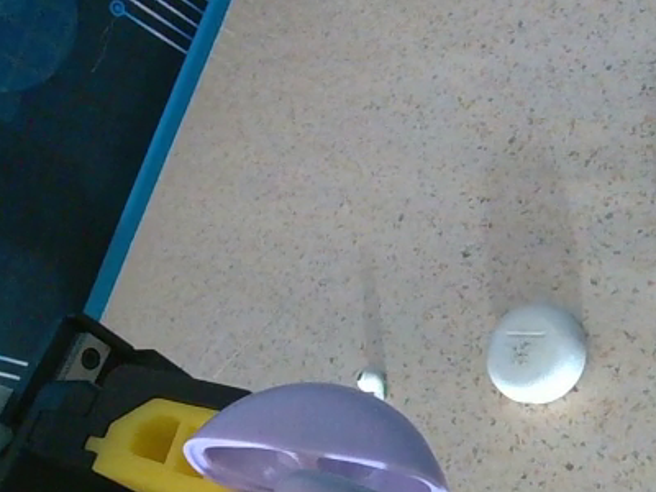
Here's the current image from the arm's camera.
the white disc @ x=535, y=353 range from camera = 30.1 centimetres
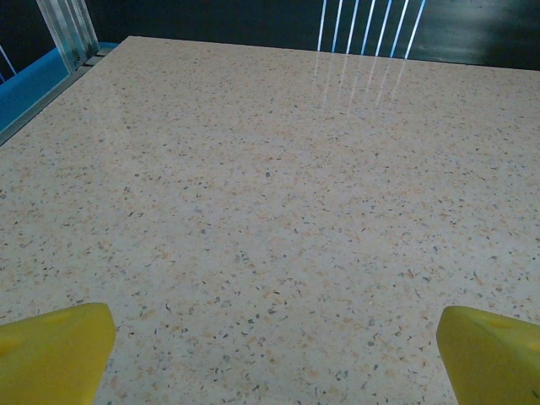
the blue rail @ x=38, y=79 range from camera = 38.8 centimetres
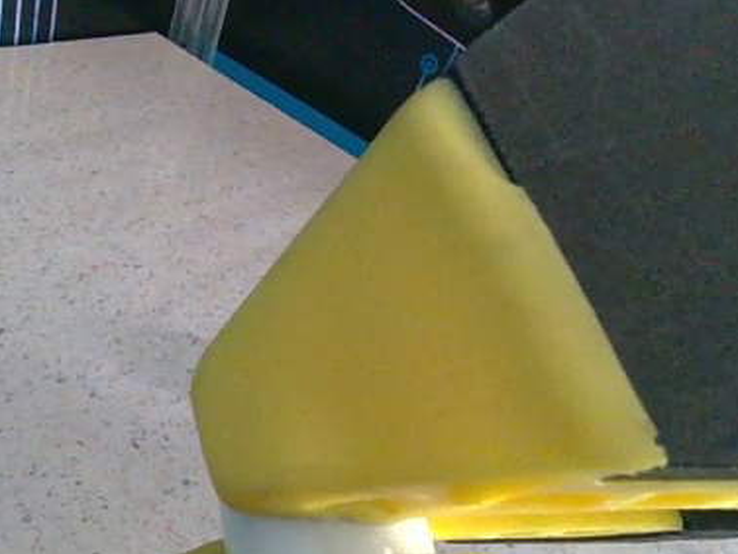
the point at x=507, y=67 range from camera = 6.2 centimetres
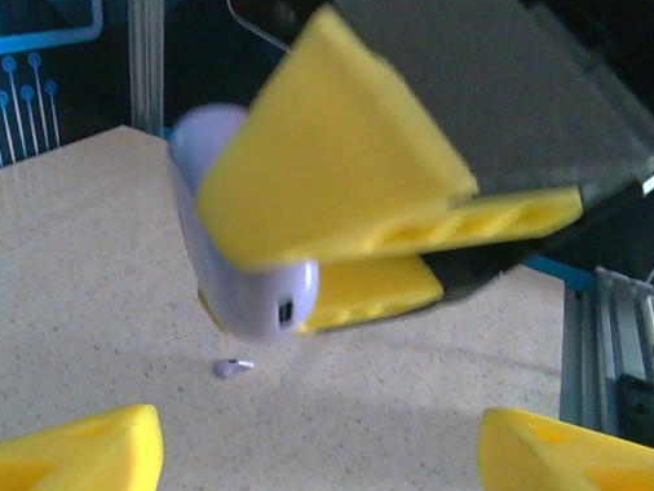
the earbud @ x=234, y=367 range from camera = 42.0 centimetres
